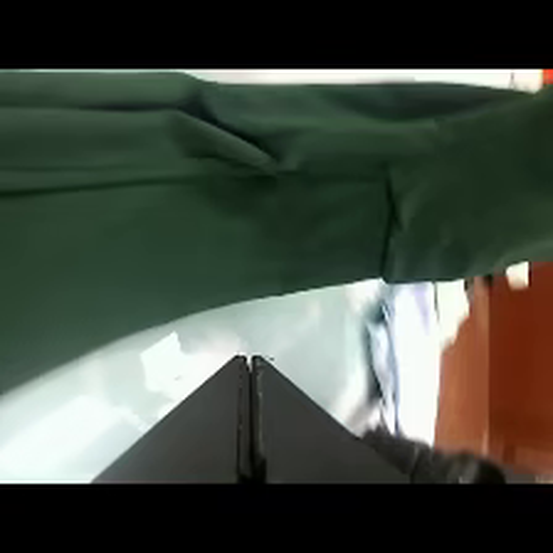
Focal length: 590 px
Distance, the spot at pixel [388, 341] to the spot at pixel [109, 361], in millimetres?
Approx. 466mm.

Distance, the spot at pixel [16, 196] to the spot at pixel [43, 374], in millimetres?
Approx. 97mm.

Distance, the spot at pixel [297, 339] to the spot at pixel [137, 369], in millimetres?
Approx. 214mm.

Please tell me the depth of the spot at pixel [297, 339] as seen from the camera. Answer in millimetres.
Approx. 566mm.

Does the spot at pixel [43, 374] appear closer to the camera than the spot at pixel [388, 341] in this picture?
Yes.

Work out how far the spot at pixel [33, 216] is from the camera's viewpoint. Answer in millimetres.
Approx. 300mm.

